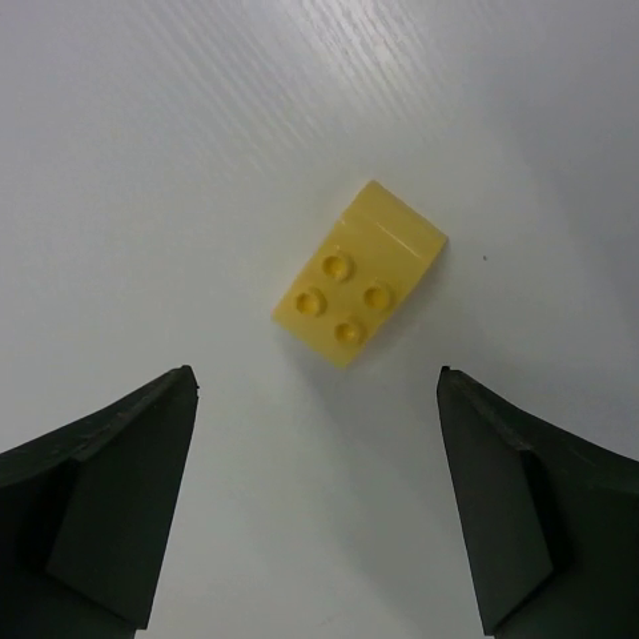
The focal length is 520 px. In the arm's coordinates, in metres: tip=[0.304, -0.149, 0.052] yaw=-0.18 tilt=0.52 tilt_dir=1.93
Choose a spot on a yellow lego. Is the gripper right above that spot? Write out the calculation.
Yellow lego: pixel (361, 294)
Spot straight below the gripper: (342, 341)
Offset right in the image ≈ 0.006 m
Offset up in the image ≈ 0.017 m
Image right, in the arm's axes = (cos(yaw), sin(yaw)) = (cos(-0.18), sin(-0.18)) = (0.984, -0.179)
Image up, in the arm's axes = (-sin(yaw), cos(yaw)) = (0.179, 0.984)
Move = offset right × image right + offset up × image up = 0.006 × (0.984, -0.179) + 0.017 × (0.179, 0.984) = (0.009, 0.016) m
Target = tip + move = (0.304, -0.149) + (0.009, 0.016) = (0.313, -0.133) m
Length of the move = √(0.009² + 0.016²) = 0.018 m
Lined up (within 0.02 m)? 0.018 < 0.02, so yes
